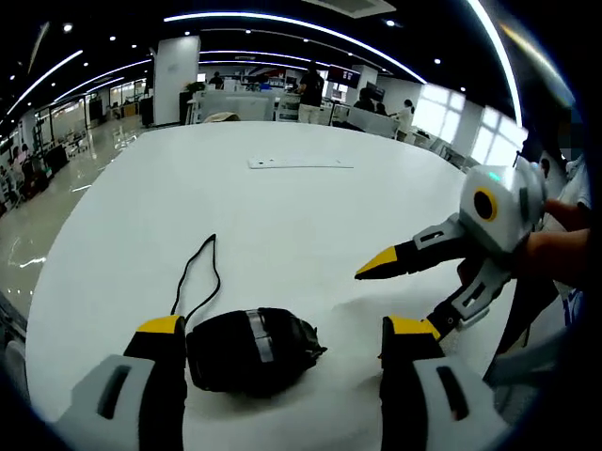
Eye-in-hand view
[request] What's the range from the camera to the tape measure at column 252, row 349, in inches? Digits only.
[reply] 3.4
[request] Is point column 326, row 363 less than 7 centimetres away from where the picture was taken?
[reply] no
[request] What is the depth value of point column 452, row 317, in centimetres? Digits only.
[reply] 10.4
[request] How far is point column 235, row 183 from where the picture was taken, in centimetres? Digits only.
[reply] 36.7
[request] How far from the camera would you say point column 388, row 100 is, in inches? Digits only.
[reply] 199.2
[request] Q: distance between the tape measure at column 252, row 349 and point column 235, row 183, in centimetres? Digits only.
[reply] 33.0
